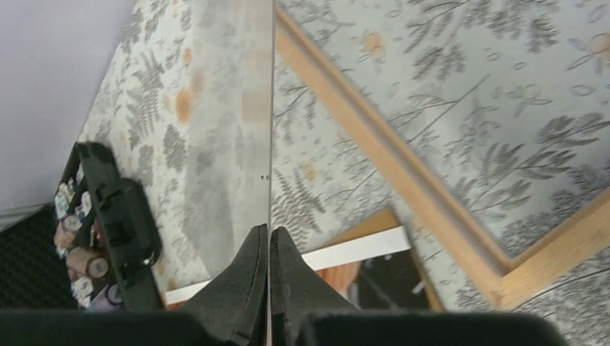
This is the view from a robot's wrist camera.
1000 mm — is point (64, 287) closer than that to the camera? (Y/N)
Y

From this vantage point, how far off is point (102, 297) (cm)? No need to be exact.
About 59 cm.

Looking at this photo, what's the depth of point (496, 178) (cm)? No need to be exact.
Approximately 26 cm.

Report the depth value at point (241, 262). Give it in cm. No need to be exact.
11 cm, roughly.

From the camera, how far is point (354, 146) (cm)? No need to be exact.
34 cm, roughly.

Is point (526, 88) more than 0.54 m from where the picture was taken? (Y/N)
N

